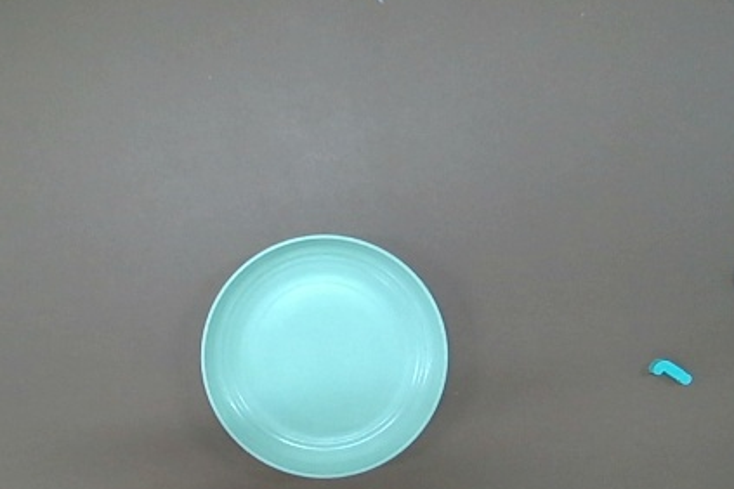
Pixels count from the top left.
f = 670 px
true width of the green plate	0.197 m
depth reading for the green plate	0.559 m
